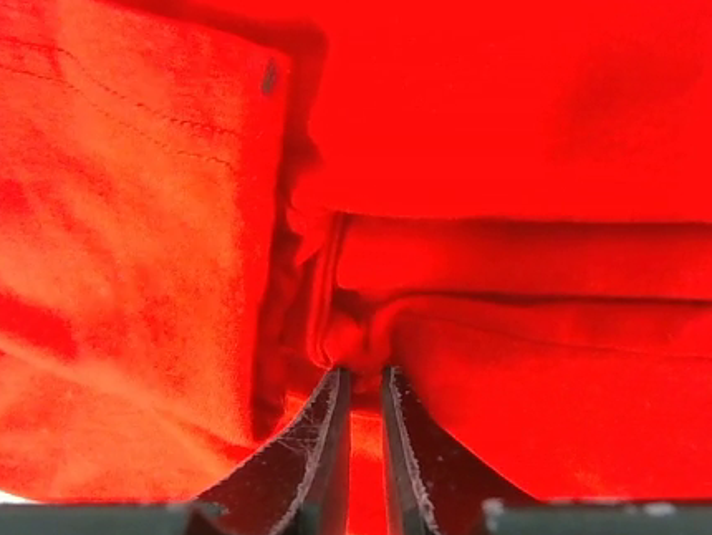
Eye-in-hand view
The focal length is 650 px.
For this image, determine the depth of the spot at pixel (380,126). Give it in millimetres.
118 millimetres.

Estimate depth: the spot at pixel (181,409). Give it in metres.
0.153 metres.

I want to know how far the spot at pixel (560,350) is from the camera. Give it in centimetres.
13.2 centimetres.

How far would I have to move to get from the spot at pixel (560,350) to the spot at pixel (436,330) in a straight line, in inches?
1.0 inches.

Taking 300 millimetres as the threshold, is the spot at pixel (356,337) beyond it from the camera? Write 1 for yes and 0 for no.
0

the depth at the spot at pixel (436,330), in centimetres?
13.7 centimetres.

